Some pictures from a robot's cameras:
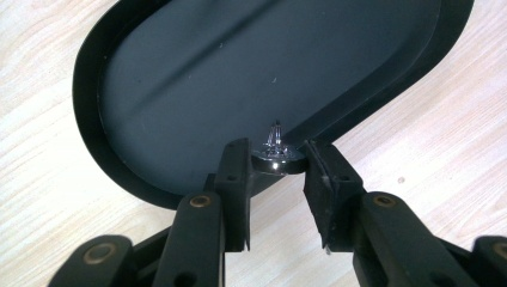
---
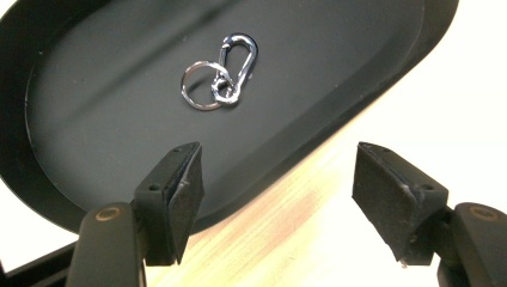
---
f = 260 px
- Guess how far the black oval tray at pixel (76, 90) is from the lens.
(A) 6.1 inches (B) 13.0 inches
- A
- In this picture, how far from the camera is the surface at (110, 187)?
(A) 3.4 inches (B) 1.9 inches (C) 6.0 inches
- C
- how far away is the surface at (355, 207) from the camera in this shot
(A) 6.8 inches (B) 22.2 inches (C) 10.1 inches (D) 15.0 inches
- A
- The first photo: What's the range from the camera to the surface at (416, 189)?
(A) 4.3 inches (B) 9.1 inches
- B
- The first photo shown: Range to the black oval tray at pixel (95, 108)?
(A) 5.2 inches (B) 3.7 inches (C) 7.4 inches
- C
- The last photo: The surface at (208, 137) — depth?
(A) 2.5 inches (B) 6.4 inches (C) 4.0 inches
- B
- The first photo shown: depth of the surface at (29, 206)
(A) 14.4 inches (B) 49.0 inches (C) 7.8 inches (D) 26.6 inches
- C
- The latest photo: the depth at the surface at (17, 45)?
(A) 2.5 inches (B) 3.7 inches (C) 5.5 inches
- C
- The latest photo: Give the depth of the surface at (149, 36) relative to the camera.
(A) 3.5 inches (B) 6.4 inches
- B
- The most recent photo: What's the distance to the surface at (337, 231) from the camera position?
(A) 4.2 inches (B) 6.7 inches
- B
